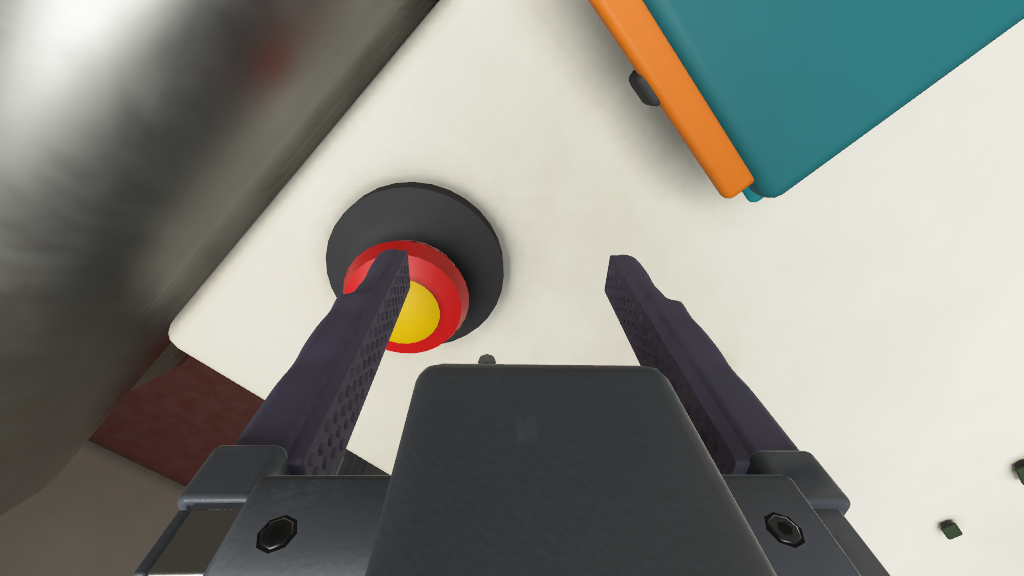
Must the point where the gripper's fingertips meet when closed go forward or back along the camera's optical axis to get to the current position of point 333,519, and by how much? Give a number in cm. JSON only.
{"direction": "back", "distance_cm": 11.4}

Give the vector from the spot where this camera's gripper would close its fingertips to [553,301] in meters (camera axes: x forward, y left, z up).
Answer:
(0.142, -0.033, -0.017)

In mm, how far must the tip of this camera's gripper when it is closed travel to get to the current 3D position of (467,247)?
98

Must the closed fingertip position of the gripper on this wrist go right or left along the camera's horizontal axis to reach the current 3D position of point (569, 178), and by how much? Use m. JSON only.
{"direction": "right", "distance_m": 0.039}

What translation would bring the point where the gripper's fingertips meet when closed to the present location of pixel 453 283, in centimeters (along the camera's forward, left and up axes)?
(6.8, 3.3, -0.4)

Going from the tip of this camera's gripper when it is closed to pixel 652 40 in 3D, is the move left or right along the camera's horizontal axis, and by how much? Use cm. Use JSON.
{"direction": "right", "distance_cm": 6.0}

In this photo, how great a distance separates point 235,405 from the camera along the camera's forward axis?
1281 millimetres

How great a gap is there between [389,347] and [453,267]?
0.215 ft

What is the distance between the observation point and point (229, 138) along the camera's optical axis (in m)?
0.242

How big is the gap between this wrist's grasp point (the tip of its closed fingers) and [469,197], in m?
0.118

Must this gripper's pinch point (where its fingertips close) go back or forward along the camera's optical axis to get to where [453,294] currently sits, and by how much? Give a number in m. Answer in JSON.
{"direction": "forward", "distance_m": 0.069}

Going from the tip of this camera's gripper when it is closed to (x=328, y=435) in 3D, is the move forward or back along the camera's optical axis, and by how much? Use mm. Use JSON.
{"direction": "back", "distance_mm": 82}

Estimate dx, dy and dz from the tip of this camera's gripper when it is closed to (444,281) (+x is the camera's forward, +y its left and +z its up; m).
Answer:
(0.065, 0.037, -0.003)

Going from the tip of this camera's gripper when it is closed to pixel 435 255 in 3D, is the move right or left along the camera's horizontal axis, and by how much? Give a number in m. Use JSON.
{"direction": "left", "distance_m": 0.043}

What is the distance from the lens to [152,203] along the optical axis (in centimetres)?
24.9

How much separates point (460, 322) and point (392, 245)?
6.1cm

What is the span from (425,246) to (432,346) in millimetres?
64

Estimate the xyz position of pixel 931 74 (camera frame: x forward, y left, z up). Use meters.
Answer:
(0.177, -0.182, 0.092)

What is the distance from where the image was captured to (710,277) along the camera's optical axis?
30.6cm

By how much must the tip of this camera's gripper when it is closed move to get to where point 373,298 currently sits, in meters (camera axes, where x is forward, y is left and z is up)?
(-0.041, 0.042, -0.010)
